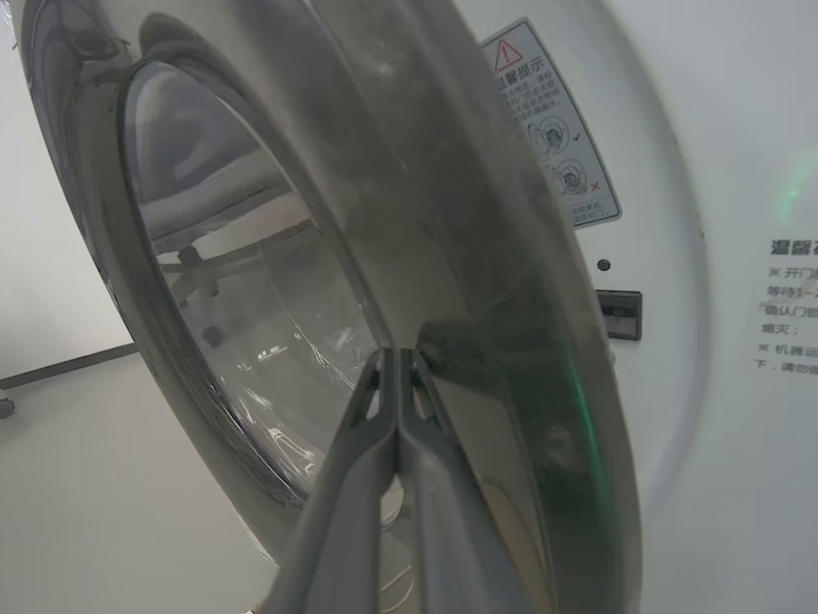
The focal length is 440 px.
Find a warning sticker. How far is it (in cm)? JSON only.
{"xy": [550, 127], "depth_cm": 17.0}
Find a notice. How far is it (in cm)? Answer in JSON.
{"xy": [817, 248], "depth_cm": 12.7}
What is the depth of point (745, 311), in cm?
14.6
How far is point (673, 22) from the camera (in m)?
0.12
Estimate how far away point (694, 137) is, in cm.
13.3
